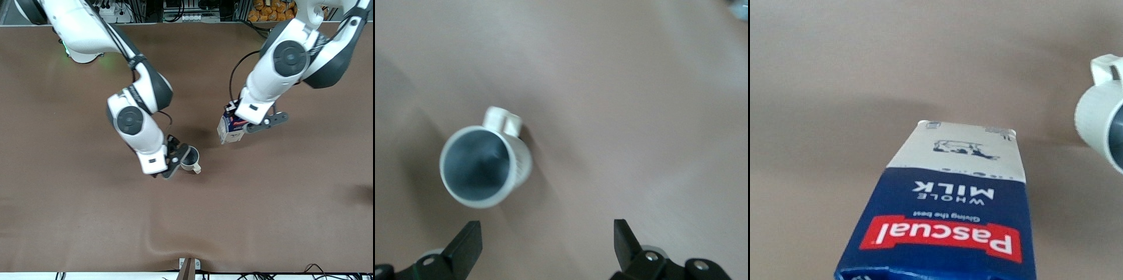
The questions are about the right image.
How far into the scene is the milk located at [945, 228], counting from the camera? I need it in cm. 13.5 centimeters
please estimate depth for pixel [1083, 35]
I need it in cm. 40.0 centimeters
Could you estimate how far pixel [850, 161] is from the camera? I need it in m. 0.444 meters
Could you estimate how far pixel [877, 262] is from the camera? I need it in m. 0.118 meters
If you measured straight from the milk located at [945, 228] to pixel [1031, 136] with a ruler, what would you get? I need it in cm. 31.1 centimeters
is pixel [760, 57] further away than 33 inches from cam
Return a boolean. false
